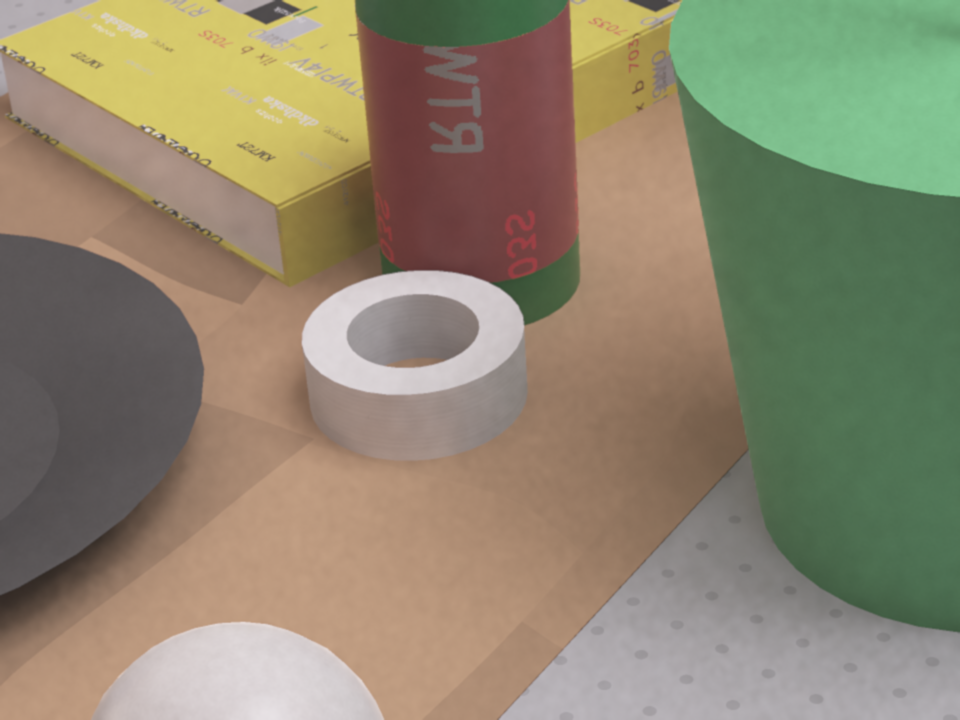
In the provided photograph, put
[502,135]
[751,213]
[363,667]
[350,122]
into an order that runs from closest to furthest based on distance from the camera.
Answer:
1. [751,213]
2. [363,667]
3. [502,135]
4. [350,122]

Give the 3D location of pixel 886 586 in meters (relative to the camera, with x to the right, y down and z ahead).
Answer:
(0.084, 0.047, 0.447)

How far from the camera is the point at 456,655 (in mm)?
452

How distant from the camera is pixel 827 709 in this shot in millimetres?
433

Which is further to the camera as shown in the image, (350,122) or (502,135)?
(350,122)

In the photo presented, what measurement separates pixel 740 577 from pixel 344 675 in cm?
11.9

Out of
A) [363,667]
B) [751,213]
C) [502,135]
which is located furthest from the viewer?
[502,135]

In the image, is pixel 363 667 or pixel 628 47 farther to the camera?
pixel 628 47

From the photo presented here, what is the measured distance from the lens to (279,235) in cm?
56.7

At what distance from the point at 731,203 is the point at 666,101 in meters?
0.24

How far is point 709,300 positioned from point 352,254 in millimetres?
98

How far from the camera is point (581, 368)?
1.757ft

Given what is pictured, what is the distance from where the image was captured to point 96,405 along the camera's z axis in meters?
0.52

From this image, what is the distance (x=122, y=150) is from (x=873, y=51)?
0.27m

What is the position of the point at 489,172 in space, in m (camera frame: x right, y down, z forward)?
(0.002, -0.045, 0.525)

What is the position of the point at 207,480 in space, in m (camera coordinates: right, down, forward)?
(-0.064, 0.028, 0.507)

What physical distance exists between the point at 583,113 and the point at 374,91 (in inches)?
4.55

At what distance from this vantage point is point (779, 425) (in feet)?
1.45

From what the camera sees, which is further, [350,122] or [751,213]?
[350,122]

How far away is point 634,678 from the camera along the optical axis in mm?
444

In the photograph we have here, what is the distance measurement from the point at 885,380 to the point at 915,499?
31mm

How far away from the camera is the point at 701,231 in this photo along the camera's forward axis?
0.58m

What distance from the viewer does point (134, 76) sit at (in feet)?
2.06
